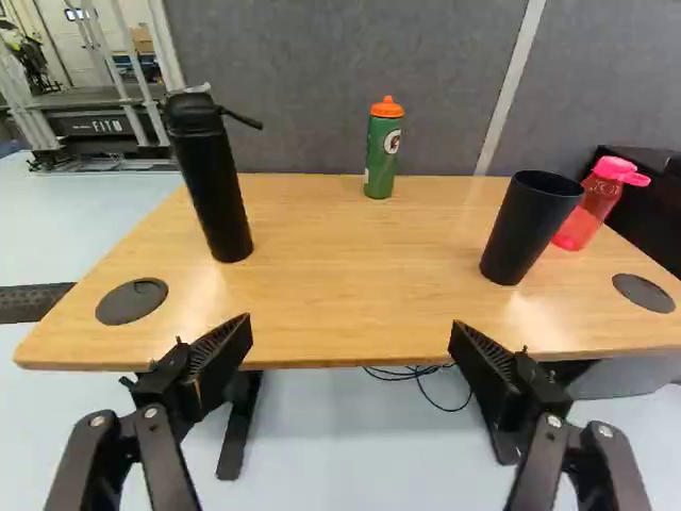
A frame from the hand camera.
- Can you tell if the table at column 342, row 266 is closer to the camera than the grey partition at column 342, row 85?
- yes
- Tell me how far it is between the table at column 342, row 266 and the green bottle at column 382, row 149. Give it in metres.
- 0.308 meters
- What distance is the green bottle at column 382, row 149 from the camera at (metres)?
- 0.573 meters
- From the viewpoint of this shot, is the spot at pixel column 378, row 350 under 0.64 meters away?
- yes
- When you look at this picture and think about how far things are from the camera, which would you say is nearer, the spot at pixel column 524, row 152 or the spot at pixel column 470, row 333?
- the spot at pixel column 470, row 333
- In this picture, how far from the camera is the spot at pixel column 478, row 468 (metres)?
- 0.793 meters
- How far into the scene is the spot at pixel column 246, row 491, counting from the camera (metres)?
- 0.742 meters
